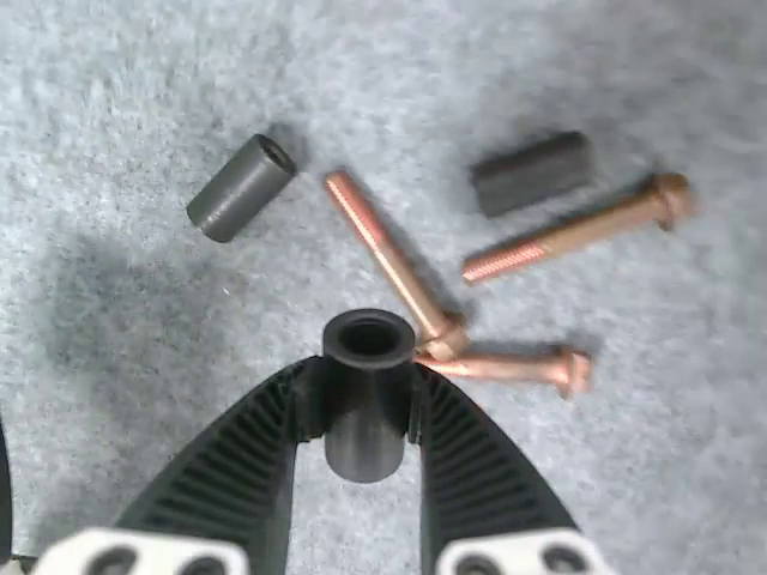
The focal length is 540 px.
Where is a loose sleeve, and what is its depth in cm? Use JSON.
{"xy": [241, 187], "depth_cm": 16.8}
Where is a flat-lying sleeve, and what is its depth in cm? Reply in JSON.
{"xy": [530, 174], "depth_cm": 16.4}
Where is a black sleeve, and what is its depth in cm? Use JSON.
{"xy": [366, 419], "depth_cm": 11.7}
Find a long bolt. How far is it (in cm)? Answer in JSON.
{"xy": [386, 254], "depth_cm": 18.3}
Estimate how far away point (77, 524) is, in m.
0.24
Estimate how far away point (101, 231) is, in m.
0.19
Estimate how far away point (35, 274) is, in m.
0.20
